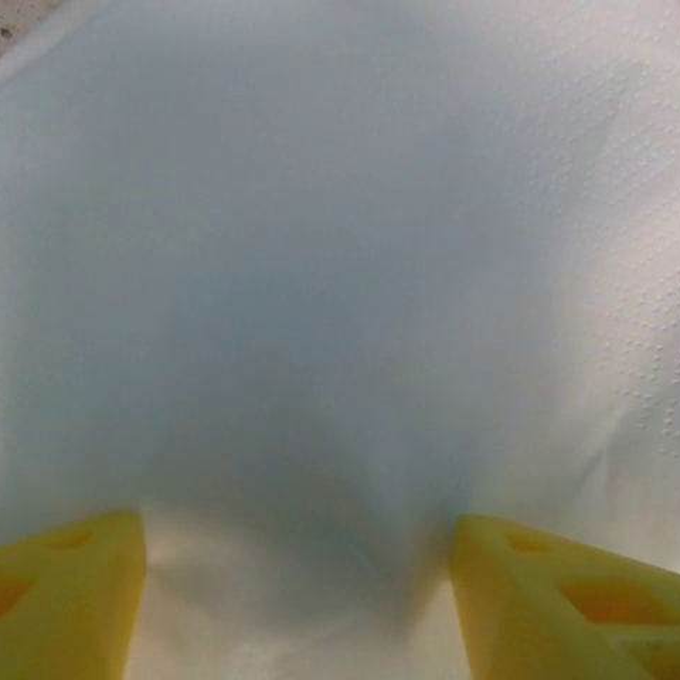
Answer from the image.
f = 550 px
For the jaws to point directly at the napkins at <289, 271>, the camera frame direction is up.
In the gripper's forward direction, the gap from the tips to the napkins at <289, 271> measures 11 millimeters.
